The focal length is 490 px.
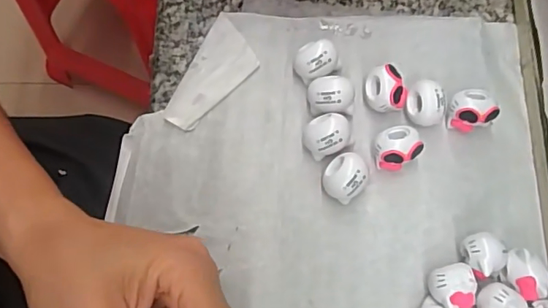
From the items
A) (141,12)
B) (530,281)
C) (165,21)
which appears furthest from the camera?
(141,12)

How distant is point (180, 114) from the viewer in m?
0.27

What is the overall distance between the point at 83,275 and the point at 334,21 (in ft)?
0.66

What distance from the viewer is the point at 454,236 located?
0.26m

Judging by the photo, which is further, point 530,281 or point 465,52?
point 465,52

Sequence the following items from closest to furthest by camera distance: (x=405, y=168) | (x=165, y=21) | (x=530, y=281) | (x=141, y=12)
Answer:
(x=530, y=281), (x=405, y=168), (x=165, y=21), (x=141, y=12)

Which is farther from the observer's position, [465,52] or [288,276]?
[465,52]

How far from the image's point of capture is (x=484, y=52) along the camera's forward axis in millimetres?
288

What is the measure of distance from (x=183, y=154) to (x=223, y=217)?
4.3 centimetres

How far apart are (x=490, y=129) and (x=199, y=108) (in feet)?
0.54

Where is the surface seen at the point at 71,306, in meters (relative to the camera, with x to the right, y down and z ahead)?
(-0.072, 0.054, 0.175)

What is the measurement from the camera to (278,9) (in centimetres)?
30.1

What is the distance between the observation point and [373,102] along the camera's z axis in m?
0.27

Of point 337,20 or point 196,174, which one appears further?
point 337,20

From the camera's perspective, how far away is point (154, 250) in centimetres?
18.5

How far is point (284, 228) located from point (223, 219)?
1.27 inches

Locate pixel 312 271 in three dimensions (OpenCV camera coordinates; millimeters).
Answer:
(20, 61, 254)

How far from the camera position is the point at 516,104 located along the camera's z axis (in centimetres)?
28.7

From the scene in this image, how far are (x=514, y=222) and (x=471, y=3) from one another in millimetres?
139

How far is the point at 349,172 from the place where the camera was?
9.89 inches

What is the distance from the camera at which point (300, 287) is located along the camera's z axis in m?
0.25

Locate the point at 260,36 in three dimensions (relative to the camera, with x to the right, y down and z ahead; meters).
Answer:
(-0.008, -0.070, 0.294)

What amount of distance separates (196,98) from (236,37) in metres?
0.04
